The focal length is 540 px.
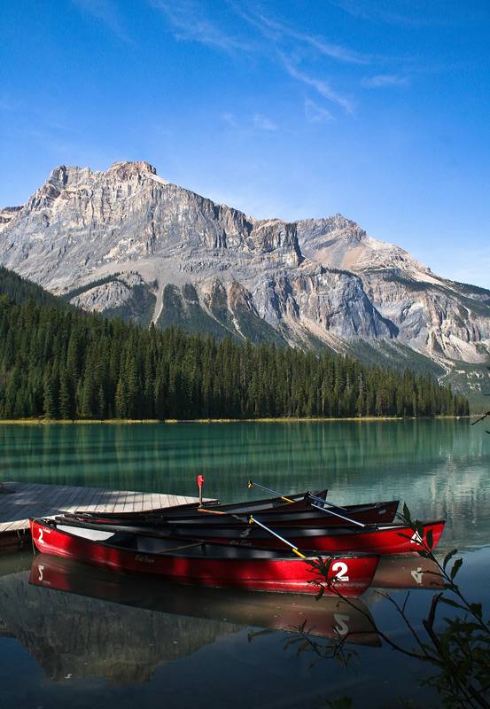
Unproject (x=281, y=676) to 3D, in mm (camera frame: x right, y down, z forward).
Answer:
(707, 6267, 10602)

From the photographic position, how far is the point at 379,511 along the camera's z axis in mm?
20953

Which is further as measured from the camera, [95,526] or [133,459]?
[133,459]

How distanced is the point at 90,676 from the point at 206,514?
8818 mm

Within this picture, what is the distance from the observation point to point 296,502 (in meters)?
21.7

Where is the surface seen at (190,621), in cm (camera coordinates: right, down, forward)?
(-135, 657, 1340)

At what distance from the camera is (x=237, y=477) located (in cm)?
3584

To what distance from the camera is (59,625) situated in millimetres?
13227

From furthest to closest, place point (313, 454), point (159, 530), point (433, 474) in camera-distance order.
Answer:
point (313, 454)
point (433, 474)
point (159, 530)

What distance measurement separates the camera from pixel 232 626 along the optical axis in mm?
13117

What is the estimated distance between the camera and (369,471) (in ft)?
130

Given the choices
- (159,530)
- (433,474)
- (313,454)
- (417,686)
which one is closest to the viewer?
(417,686)

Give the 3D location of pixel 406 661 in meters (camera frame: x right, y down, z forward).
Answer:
(3.37, 6.42, 11.39)

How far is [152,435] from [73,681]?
2578 inches

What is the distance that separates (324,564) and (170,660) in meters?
8.74

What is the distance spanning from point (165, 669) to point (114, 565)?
6.14 meters

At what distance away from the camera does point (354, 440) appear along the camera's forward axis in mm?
68625

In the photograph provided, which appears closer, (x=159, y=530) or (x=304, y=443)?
(x=159, y=530)

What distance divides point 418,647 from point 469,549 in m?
8.29

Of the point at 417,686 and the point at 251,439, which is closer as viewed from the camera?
the point at 417,686

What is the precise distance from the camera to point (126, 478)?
35.0m

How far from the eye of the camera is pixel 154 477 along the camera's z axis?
116 feet

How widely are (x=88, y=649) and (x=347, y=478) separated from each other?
85.7 ft
